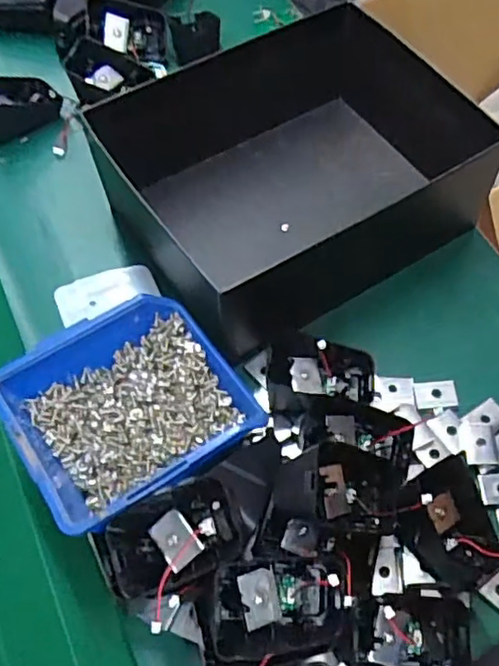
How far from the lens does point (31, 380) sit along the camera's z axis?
1.207 ft

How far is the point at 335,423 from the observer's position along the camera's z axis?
0.361m

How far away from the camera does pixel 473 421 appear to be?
383 mm

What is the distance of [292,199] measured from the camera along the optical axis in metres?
0.502

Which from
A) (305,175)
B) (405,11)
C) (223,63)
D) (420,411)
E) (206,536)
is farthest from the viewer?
(405,11)

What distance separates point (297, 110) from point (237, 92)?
2.70 inches

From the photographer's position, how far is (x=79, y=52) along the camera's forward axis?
0.538 meters

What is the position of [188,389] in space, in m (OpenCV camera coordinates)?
(-0.036, 0.034, 0.369)

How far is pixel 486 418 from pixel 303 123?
30.3 centimetres

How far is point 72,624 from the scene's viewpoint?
342 millimetres

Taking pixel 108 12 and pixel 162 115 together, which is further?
pixel 108 12

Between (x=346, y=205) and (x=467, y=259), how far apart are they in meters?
0.105

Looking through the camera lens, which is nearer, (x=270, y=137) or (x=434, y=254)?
(x=434, y=254)

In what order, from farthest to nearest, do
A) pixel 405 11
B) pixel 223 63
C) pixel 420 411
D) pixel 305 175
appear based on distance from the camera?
pixel 405 11 → pixel 305 175 → pixel 223 63 → pixel 420 411

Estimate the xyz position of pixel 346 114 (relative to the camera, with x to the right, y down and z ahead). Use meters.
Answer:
(0.085, -0.188, 0.548)

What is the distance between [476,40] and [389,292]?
2.439ft

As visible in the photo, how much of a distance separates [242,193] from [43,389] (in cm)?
22.6

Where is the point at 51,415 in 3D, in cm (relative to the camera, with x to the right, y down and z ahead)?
(-11.7, 4.9, 36.6)

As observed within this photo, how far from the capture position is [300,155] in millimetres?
529

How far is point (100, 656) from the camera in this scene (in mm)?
336

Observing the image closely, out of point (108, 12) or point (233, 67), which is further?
point (108, 12)

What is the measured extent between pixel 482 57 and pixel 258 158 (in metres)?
0.709

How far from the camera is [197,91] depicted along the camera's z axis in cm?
47.2
